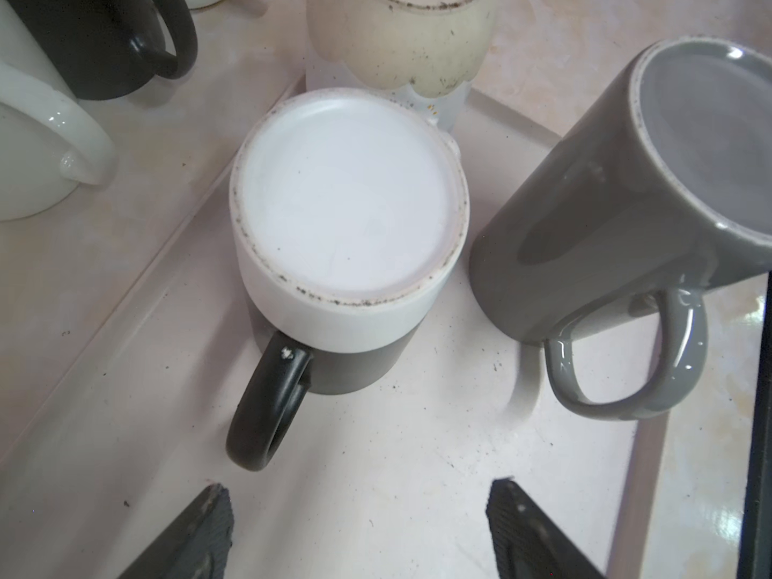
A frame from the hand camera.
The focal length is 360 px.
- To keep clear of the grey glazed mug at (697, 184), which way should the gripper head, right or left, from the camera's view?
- left
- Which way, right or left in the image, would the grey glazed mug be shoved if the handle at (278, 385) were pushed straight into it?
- right
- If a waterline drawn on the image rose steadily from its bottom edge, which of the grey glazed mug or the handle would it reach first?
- the handle
